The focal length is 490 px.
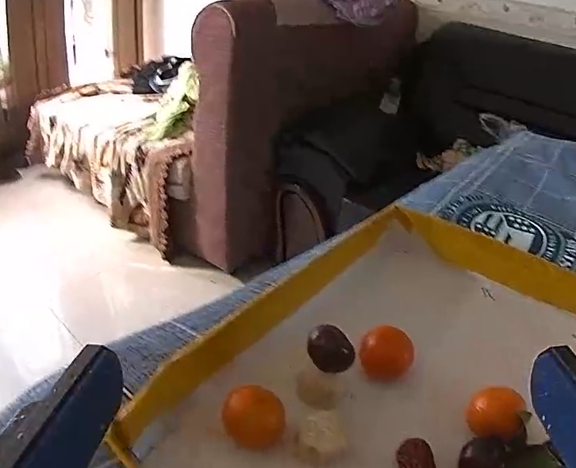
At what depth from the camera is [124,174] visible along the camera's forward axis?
183.4 cm

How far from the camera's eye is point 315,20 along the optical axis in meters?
1.392

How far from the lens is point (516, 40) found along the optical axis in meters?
1.501

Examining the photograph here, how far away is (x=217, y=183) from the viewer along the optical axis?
151.8cm

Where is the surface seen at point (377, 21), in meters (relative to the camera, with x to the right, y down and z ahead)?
(0.284, -0.692, 1.468)

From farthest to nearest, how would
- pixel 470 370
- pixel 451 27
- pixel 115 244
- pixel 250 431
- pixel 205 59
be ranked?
pixel 115 244 → pixel 451 27 → pixel 205 59 → pixel 470 370 → pixel 250 431

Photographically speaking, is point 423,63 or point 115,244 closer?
point 423,63

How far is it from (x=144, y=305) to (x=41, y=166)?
151.1 cm

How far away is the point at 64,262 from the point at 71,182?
76.1 cm

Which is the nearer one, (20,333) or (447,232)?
(447,232)

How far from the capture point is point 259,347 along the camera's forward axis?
324 millimetres

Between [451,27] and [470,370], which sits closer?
[470,370]

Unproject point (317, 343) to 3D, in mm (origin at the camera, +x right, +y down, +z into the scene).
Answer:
(16, 60, 266)

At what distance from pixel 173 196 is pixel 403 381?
1.480m

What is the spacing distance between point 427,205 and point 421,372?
9.92 inches

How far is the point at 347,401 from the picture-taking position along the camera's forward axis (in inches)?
11.45

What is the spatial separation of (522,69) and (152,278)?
1.496 meters

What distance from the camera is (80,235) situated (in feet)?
6.407

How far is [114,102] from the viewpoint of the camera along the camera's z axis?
223.1 cm

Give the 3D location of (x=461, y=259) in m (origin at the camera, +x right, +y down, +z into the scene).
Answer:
(0.150, 0.024, 0.406)

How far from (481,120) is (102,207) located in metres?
1.663

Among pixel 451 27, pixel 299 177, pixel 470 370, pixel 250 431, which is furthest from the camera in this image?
pixel 451 27

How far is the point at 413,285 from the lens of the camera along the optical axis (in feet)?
1.289
